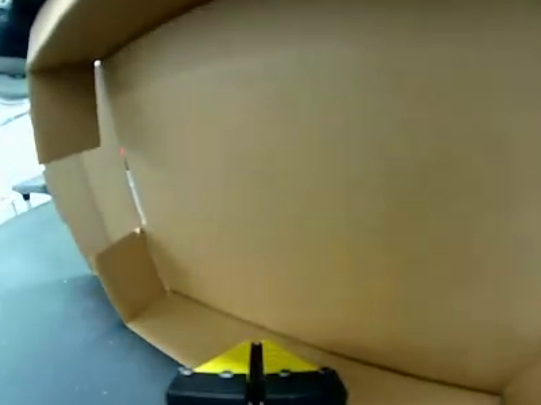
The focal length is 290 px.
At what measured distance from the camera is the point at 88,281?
181 millimetres

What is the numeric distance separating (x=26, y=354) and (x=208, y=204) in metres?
0.15

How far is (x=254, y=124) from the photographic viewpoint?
0.09 m

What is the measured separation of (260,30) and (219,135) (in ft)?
0.13

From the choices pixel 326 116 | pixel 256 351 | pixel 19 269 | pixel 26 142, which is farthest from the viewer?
pixel 26 142

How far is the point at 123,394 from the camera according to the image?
8.9cm

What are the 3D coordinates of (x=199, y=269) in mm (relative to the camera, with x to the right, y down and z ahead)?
(-35, 33, 133)

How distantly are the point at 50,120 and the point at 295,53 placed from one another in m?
0.10

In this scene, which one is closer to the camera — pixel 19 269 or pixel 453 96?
pixel 453 96

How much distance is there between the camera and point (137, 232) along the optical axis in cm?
14.6

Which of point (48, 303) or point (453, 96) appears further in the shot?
point (48, 303)

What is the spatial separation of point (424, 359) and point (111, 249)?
15.6cm

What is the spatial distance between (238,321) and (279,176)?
83 mm

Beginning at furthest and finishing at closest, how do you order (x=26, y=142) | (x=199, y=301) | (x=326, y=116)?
1. (x=26, y=142)
2. (x=199, y=301)
3. (x=326, y=116)

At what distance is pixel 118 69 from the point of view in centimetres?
10.7

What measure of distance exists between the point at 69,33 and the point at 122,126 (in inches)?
2.49

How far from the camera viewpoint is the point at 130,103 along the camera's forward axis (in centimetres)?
11.2

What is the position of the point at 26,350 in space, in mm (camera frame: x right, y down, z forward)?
(-146, 84, 104)

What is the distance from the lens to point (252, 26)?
0.07 metres

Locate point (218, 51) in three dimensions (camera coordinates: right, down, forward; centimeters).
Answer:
(-1.6, -4.9, 8.1)

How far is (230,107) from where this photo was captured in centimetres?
8.8

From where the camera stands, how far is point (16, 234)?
1.034 ft
